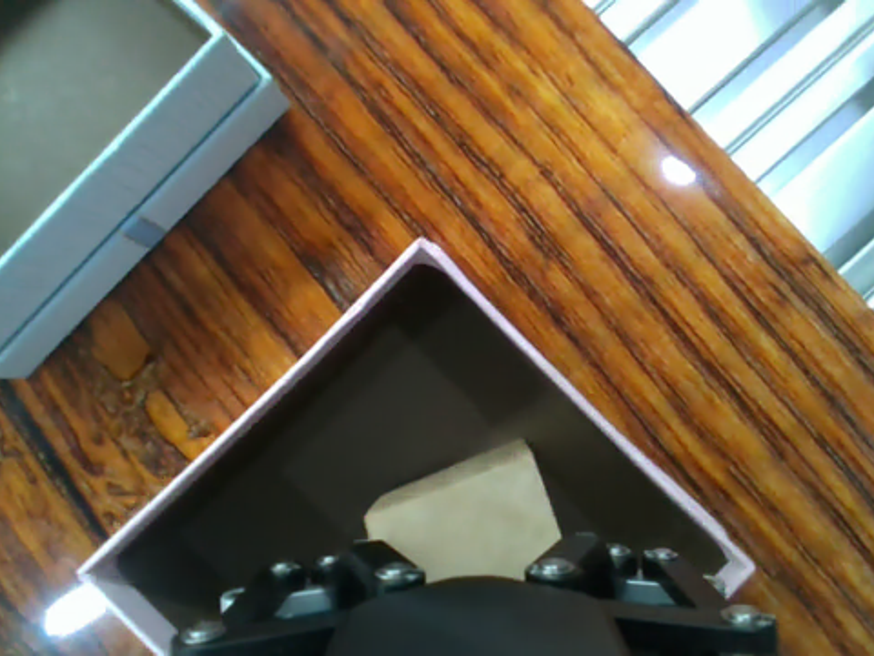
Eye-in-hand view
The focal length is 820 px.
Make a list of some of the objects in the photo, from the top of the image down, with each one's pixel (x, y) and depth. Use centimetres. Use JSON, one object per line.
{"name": "pink open box", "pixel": [421, 374], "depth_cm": 32.6}
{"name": "beige wooden block", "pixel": [490, 512], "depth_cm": 25.8}

